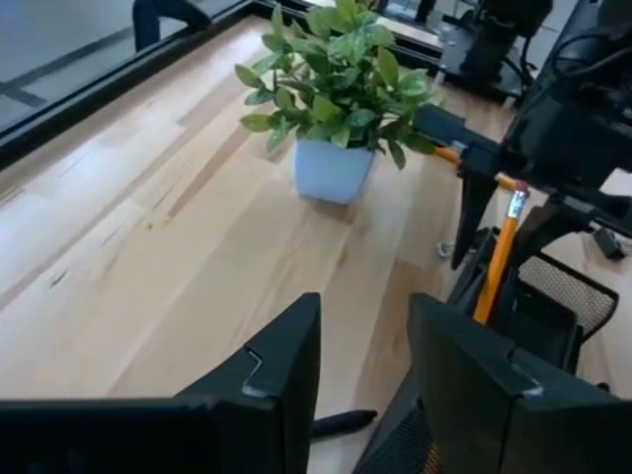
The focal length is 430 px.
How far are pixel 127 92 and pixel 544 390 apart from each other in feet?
1.595

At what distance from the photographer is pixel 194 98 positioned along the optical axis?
0.468 metres

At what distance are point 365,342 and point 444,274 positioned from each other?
0.341 feet

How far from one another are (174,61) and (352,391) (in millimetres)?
436

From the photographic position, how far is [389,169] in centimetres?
44.6

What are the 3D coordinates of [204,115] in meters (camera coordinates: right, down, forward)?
(-0.115, -0.127, 0.450)

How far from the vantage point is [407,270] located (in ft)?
1.152

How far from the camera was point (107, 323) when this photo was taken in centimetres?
27.1

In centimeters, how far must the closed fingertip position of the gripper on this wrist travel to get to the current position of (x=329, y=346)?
18.8

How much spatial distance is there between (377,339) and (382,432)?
76 millimetres

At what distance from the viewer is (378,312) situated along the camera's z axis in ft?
1.034

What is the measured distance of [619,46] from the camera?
0.707 feet

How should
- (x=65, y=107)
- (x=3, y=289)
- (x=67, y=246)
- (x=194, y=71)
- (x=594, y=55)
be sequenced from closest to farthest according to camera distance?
(x=594, y=55)
(x=3, y=289)
(x=67, y=246)
(x=65, y=107)
(x=194, y=71)

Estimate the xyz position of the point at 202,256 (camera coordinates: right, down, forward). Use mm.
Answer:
(-84, 14, 321)

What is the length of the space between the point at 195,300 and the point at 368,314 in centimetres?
12.3

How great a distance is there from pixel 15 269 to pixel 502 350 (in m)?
0.313

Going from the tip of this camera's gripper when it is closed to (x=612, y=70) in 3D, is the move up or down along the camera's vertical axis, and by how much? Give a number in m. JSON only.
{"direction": "up", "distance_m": 0.110}

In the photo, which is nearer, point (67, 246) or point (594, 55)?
point (594, 55)

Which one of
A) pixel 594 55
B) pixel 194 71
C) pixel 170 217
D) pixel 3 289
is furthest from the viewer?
pixel 194 71

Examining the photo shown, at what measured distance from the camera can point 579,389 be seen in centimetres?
6.0

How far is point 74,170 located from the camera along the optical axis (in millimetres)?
359

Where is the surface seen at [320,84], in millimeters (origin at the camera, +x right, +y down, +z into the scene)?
(4, -111, 313)

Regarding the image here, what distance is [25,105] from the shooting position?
1737mm

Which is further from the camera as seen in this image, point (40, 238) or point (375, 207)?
point (375, 207)

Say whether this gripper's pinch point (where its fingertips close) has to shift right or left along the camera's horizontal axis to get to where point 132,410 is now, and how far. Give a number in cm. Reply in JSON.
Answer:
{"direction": "left", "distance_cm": 3.0}

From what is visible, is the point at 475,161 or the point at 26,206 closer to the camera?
the point at 475,161

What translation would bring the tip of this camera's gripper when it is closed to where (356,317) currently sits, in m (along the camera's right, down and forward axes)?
(0.015, 0.039, 0.200)
